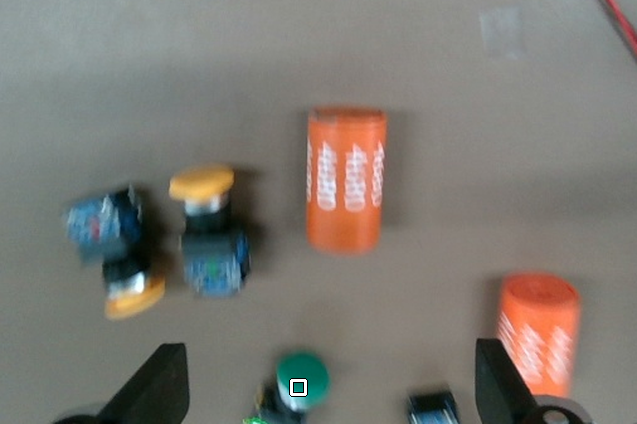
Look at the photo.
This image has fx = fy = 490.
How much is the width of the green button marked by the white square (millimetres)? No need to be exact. A gripper closing on the green button marked by the white square needs an opening of about 36 millimeters.
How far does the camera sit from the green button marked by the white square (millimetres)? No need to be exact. In camera coordinates, the green button marked by the white square has a depth of 329 millimeters.
